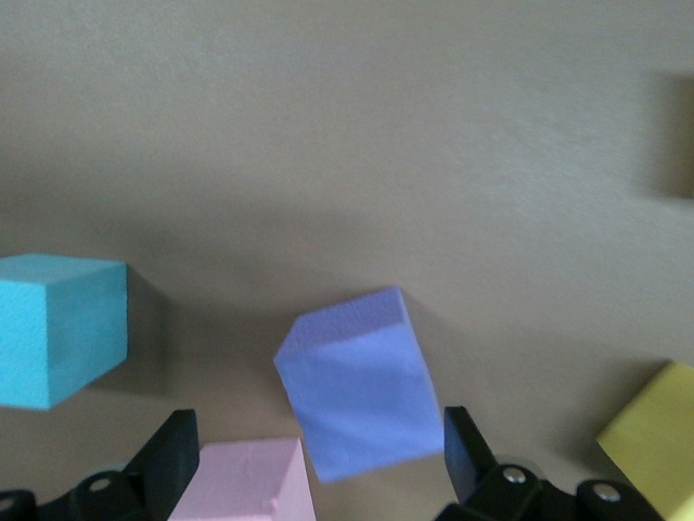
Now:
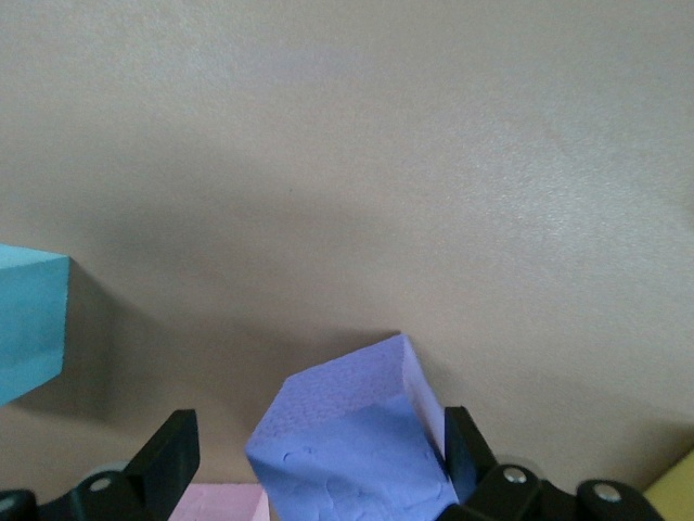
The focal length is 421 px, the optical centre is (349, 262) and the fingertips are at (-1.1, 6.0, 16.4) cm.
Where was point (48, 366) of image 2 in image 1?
[115, 353]
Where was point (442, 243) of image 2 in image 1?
[427, 225]
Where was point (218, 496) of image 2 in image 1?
[261, 448]
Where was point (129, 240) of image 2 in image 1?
[172, 246]
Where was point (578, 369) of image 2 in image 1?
[550, 321]
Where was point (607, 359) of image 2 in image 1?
[574, 311]
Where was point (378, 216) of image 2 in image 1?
[372, 208]
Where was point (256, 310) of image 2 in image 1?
[277, 297]
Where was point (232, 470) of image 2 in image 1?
[271, 427]
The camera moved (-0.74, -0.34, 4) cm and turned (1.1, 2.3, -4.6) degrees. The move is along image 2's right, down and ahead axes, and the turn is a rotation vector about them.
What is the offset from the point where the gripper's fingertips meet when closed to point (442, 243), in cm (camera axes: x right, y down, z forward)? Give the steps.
Same point in image 1: (427, 225)
Lens distortion: small
Corrected for the turn = (427, 225) rotated by (-1.1, -2.3, 4.6) degrees = (412, 239)
Shift in x = 412 - 442 = -30 px
Pixels from centre = 412 - 349 = 63 px
Depth = (focal length * move right - pixels from centre * move ahead) / shift = (421 * (-0.74) - 63 * 4) / (-30) = (-311.54 - 252) / (-30) = -563.54 / (-30) = 18.8 cm
Right of the camera = (x - centre x) * depth / focal length = (442 - 349) * 18.8 / 421 = 4.2 cm
Down from the camera = (y - centre y) * depth / focal length = (243 - 262) * 18.8 / 421 = -0.8 cm
Offset = (right, down, depth) - fingertips = (4.2, -0.8, 18.8) - (-1.1, 6.0, 16.4) = (5.3, -6.8, 2.4) cm
Would the fingertips close on that exact spot? no
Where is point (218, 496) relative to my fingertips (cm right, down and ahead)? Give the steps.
Same point in image 1: (261, 448)
Lens distortion: small
Corrected for the turn = (261, 448) rotated by (-1.1, -2.3, 4.6) degrees = (227, 451)
Shift in y = 451 - 496 = -45 px
Pixels from centre = 451 - 262 = 189 px
Depth = (focal length * move down - pixels from centre * move ahead) / shift = (421 * (-0.34) - 189 * 4) / (-45) = (-143.14 - 756) / (-45) = -899.14 / (-45) = 20.0 cm
Right of the camera ~ -6.3 cm
Down from the camera ~ 11.3 cm
Offset = (right, down, depth) - fingertips = (-6.3, 11.3, 20.0) - (-1.1, 6.0, 16.4) = (-5.2, 5.3, 3.6) cm
Would the fingertips close on that exact spot? no
